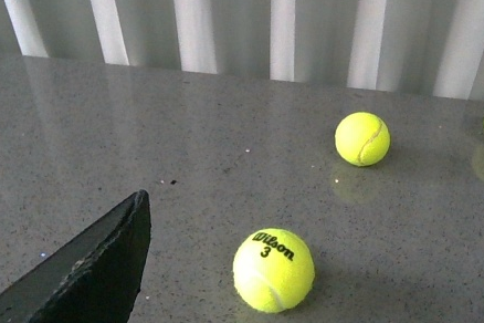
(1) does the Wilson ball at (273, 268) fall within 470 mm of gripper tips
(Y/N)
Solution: Y
